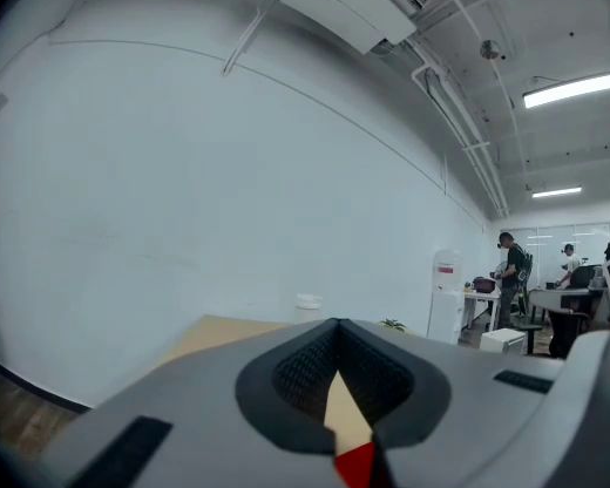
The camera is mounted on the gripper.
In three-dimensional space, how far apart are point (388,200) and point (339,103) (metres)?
Roughly 0.861 metres.
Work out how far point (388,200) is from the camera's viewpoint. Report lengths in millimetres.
Roughly 1307 millimetres.
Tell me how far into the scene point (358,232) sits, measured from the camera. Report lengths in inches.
Roughly 45.4 inches.
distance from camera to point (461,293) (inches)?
Roughly 56.6 inches.
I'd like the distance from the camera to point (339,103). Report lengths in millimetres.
Roughly 1099 millimetres.
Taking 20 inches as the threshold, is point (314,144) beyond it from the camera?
Yes.
